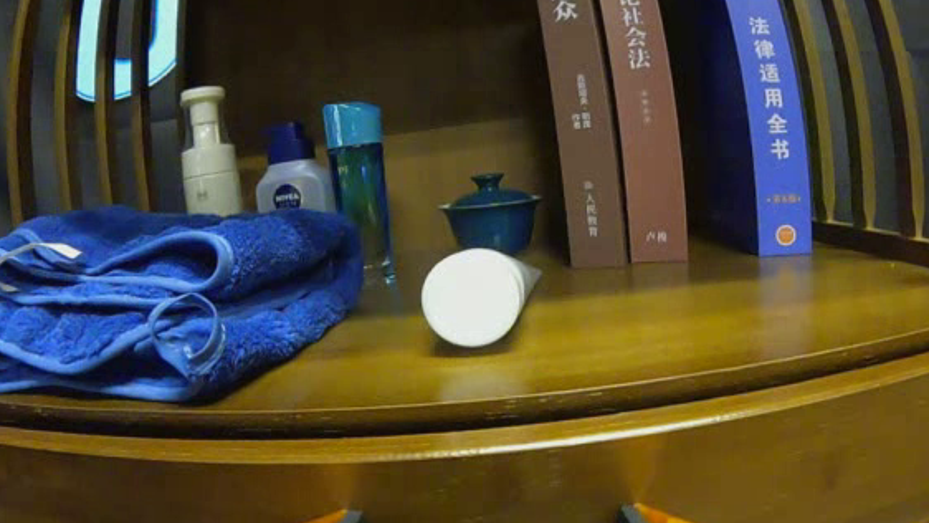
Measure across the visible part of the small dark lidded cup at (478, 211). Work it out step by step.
Real span ≈ 6.5 cm
Endpoints: (442, 206), (534, 219)
Span in pixels = sqrt((534 - 442)^2 + (219 - 206)^2) = 93 px
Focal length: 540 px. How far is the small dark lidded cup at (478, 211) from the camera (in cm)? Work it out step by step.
Distance = focal length * real span / span in pixels = 540 * 6.5 / 93 = 37.7 cm
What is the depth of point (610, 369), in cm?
16.6
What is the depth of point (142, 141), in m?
0.374
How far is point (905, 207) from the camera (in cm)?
24.2
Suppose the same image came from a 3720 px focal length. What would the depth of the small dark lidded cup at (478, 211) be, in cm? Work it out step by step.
Distance = focal length * real span / span in pixels = 3720 * 6.5 / 93 = 260.0 cm
